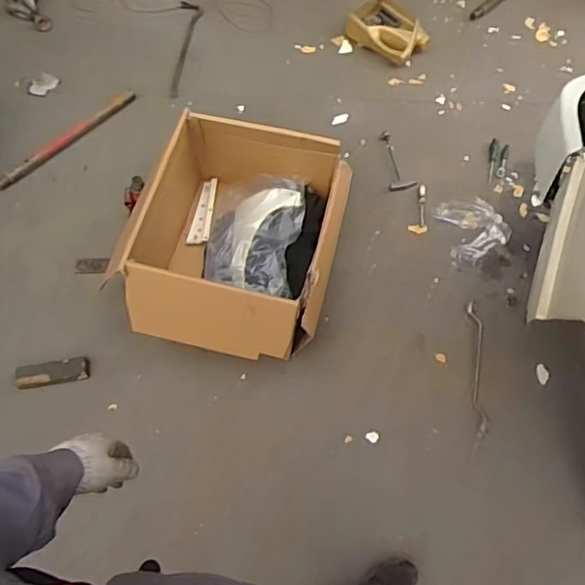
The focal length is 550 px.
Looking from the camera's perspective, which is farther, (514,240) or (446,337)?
(514,240)

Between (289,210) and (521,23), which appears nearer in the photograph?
(289,210)

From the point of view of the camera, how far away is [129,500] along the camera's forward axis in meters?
1.44

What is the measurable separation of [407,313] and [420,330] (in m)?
0.07

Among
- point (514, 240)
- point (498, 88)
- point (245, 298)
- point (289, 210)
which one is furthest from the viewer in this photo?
point (498, 88)

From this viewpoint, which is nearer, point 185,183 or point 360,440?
point 360,440

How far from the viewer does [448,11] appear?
89.41 inches

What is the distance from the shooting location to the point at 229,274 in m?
1.60

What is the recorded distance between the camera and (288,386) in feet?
5.16

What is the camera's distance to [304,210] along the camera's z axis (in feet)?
5.55

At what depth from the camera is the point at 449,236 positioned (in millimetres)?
1802

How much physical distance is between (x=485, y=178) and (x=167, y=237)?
44.32 inches

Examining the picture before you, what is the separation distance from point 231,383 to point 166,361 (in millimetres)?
195

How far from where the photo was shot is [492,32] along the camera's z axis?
2241mm

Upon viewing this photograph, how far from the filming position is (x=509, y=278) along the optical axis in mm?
1764

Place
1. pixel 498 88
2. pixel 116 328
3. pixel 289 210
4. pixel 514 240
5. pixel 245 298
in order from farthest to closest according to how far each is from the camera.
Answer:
pixel 498 88 → pixel 514 240 → pixel 289 210 → pixel 116 328 → pixel 245 298

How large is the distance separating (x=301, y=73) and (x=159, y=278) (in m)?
1.15

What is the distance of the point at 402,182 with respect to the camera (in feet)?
6.20

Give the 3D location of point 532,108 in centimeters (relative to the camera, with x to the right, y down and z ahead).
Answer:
(89.6, -68.8, 204.7)

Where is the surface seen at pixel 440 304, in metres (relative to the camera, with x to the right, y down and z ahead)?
(0.463, 0.037, 1.709)

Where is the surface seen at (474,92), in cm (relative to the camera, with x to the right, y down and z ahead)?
(69.4, -76.4, 209.5)

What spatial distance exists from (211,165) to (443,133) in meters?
0.86

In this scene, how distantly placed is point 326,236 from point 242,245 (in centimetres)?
25.2
